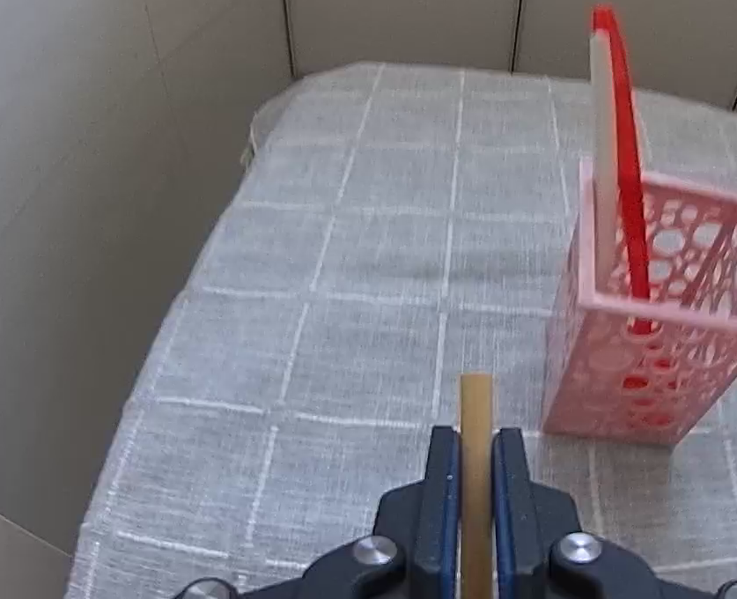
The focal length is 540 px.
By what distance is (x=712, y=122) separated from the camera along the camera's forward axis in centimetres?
35.9

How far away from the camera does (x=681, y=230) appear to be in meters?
0.196

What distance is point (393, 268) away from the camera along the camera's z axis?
293 mm

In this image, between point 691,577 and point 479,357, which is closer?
point 691,577

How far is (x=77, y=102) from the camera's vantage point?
16.99 inches

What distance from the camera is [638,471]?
0.680 ft

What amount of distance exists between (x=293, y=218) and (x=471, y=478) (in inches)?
9.57

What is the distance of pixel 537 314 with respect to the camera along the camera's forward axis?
0.874 feet

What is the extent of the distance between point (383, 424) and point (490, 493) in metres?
0.135

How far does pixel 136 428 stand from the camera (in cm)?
23.8

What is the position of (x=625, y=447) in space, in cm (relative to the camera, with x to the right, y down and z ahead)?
(11.2, 6.6, 21.5)

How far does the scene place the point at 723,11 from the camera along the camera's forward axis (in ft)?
2.026

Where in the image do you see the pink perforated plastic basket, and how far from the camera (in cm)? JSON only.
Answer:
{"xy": [663, 336], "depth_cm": 15.6}

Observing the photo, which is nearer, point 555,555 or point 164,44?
point 555,555

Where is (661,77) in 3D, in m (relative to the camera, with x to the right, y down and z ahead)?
(0.460, -0.370, 0.737)

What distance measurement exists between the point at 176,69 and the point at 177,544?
0.540 meters

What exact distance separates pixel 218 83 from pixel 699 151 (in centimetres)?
57.9

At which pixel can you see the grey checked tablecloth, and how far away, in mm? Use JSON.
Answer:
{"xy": [359, 300], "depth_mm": 279}

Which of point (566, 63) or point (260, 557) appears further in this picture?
point (566, 63)
